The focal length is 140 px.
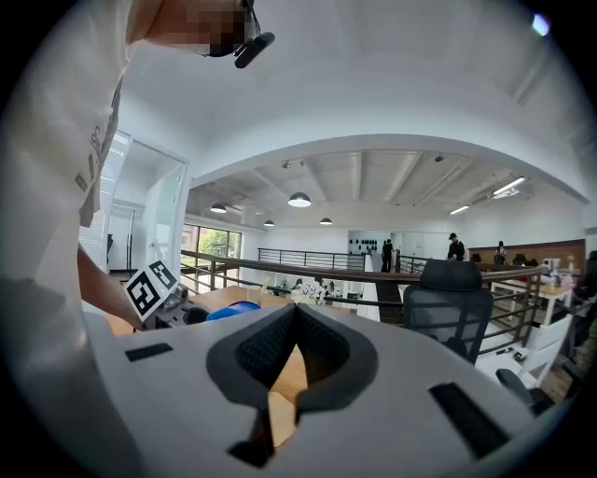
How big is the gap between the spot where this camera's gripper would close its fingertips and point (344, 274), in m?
1.01

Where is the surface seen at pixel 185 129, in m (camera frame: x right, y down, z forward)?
(-1.845, -1.707, 1.549)

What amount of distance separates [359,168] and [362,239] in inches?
150.11

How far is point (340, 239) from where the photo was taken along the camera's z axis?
6560 millimetres

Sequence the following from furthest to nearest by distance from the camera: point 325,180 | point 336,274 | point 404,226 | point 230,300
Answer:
point 404,226, point 325,180, point 336,274, point 230,300

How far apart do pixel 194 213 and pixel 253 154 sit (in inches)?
200.62

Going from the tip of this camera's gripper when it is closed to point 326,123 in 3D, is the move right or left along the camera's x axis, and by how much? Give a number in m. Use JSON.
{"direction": "right", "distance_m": 0.259}

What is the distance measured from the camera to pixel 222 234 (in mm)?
6825

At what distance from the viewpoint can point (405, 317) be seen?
2.008 feet

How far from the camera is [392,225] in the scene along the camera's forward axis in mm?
5666

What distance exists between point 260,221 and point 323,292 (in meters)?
6.86

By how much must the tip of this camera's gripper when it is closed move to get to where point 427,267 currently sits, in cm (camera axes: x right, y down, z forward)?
(72.4, 12.7, 51.5)

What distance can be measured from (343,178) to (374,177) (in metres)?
1.06

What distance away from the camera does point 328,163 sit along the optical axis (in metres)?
3.86

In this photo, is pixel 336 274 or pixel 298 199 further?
pixel 298 199

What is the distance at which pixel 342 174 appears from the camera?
4.32 meters

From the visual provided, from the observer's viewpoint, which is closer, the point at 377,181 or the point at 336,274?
the point at 336,274

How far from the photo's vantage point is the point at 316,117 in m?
1.20

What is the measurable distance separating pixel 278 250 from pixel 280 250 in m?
0.11

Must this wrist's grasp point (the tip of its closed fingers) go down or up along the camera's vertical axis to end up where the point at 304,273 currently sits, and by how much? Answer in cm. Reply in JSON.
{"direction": "down", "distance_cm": 25.7}

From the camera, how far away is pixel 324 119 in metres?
1.16

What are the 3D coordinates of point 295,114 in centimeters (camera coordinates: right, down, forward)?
(-5.5, -136.5, 129.7)

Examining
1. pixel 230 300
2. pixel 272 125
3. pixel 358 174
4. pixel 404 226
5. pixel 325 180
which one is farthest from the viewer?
pixel 404 226

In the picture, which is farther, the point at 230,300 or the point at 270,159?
the point at 270,159

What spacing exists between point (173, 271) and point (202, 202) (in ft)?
14.52

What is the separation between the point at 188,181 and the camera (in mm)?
1837

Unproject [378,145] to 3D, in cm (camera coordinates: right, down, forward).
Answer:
(73.1, -84.6, 108.6)
